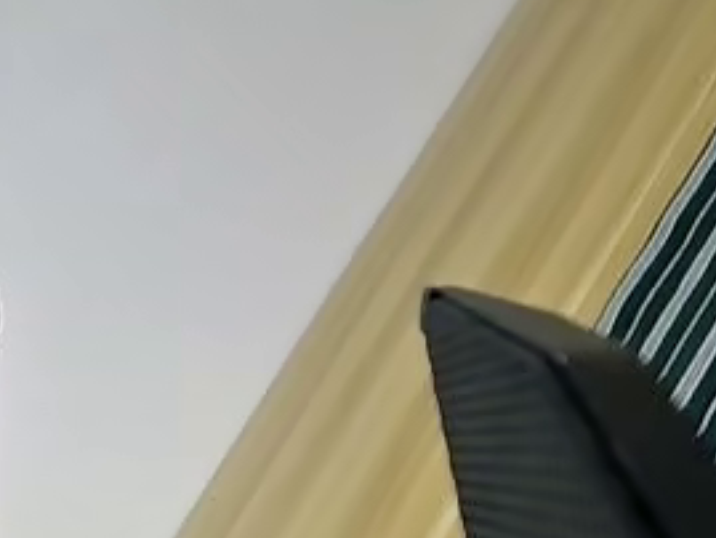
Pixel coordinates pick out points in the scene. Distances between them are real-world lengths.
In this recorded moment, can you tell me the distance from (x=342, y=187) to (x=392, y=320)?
159 mm

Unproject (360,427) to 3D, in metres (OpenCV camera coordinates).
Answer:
(0.000, 0.100, 0.531)

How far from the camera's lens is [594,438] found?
6.9 centimetres

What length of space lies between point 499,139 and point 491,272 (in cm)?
16.6

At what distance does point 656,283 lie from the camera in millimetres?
356

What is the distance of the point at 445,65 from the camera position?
2.412ft

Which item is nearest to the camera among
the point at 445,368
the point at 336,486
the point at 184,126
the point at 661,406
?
the point at 661,406

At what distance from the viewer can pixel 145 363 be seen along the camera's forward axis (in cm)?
64.8

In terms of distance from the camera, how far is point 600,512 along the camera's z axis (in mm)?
67

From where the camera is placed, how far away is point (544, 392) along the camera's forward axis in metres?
0.07

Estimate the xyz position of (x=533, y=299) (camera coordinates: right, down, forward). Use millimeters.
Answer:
(85, 14, 431)

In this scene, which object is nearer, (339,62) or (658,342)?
(658,342)

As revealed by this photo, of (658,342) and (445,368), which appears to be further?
(658,342)

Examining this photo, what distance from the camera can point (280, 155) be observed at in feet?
2.25

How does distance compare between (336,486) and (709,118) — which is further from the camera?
(336,486)

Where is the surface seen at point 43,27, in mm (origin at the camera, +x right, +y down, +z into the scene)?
(-259, -201, 623)

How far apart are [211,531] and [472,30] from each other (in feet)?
1.58

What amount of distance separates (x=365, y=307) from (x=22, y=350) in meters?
0.28

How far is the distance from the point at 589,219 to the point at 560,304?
52mm

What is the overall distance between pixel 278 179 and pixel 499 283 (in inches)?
10.68

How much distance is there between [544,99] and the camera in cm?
58.6

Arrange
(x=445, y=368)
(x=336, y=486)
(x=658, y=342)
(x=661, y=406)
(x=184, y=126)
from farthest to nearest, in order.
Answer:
(x=184, y=126)
(x=336, y=486)
(x=658, y=342)
(x=445, y=368)
(x=661, y=406)

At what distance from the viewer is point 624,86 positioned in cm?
48.9
